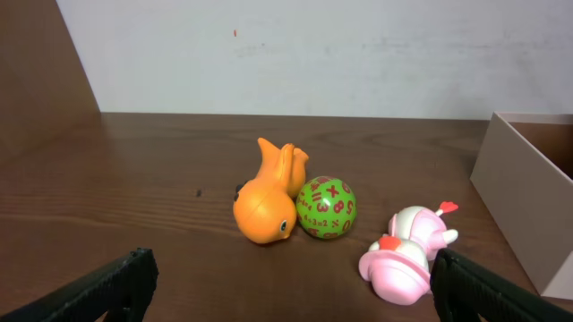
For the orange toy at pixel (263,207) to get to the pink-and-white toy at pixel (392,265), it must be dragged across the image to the right.
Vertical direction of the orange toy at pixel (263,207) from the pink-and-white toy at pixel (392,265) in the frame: up
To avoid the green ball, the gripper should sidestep left.
